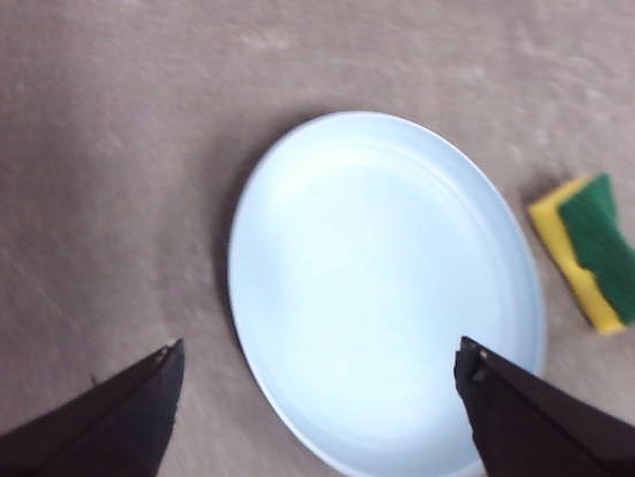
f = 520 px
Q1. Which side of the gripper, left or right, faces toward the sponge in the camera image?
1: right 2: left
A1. 1

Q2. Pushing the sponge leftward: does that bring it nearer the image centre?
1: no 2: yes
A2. 2

